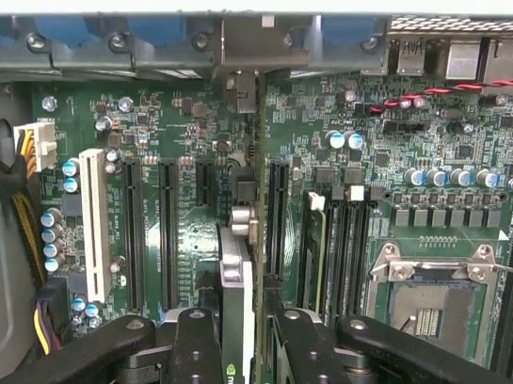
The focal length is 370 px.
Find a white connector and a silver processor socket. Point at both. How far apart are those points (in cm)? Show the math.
White connector: pixel (92, 214), depth: about 20.3 cm
Silver processor socket: pixel (435, 295), depth: about 22.0 cm
Gap in the image plane: about 20.6 cm
Depth gap = 22.0 - 20.3 = 1.7 cm
Total distance = sqrt(gap in the image plane^2 + depth gap^2) = sqrt(20.6^2 + 1.7^2) = 20.7 cm
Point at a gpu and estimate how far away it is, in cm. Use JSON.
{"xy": [236, 273], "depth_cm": 12.9}
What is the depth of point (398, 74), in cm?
18.5
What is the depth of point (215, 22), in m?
0.09
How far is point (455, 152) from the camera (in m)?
0.21
